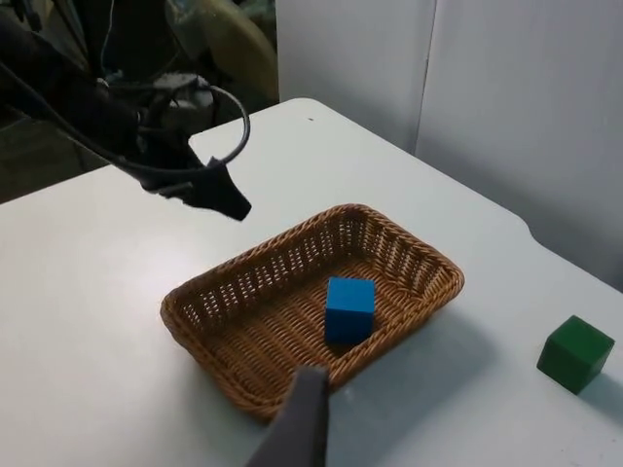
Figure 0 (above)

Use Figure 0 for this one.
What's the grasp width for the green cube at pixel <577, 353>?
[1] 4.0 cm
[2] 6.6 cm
2
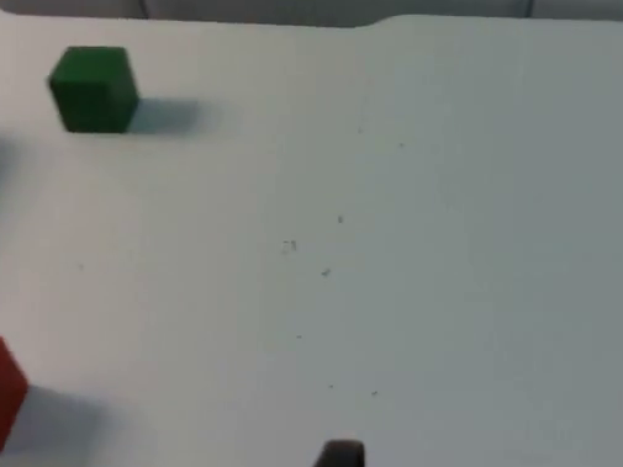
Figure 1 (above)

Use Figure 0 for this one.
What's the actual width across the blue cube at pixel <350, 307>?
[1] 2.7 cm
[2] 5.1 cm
2
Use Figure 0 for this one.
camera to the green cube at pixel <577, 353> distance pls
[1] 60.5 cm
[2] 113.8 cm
1
